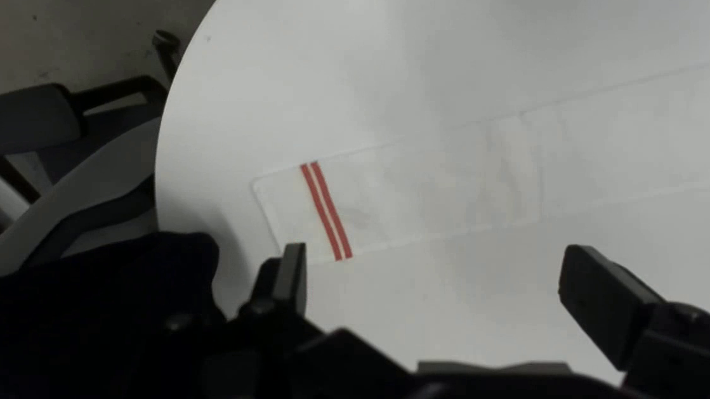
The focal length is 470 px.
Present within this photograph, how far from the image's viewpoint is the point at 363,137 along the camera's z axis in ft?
1.860

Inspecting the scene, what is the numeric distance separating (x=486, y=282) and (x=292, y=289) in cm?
54.6

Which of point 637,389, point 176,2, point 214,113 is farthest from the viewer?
point 176,2

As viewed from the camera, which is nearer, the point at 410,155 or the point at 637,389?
the point at 637,389

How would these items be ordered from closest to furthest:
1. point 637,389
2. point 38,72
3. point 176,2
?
1. point 637,389
2. point 176,2
3. point 38,72

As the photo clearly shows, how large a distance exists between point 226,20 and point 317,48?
109mm

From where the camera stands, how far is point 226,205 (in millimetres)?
631

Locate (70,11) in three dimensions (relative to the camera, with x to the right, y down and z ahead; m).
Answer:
(-0.823, -0.544, 1.336)

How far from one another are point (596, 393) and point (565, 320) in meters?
0.607

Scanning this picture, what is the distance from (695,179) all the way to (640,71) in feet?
0.478

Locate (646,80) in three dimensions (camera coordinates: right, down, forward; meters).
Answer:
(0.307, -0.126, 0.500)

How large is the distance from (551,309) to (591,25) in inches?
14.13

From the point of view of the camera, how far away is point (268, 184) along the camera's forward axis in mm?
607

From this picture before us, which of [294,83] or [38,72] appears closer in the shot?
[294,83]

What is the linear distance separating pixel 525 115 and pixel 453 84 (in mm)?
88

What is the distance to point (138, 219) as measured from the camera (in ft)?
2.087

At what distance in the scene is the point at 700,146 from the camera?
0.521 m

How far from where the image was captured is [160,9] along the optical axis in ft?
4.232

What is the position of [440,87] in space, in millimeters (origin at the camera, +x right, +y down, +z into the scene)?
(96, -126, 531)

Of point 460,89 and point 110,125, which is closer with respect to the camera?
point 460,89

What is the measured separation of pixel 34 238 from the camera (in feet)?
1.480

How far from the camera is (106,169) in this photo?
0.623 meters

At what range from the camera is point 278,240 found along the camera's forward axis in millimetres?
643
